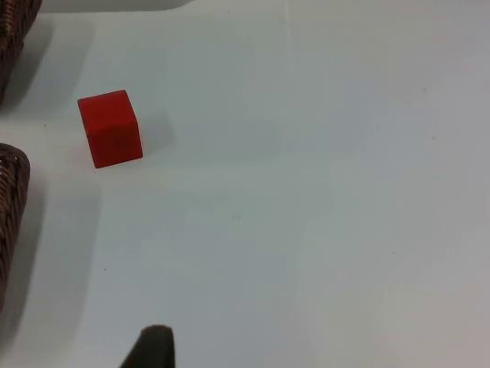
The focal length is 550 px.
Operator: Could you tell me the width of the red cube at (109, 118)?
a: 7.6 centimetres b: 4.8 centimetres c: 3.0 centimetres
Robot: b
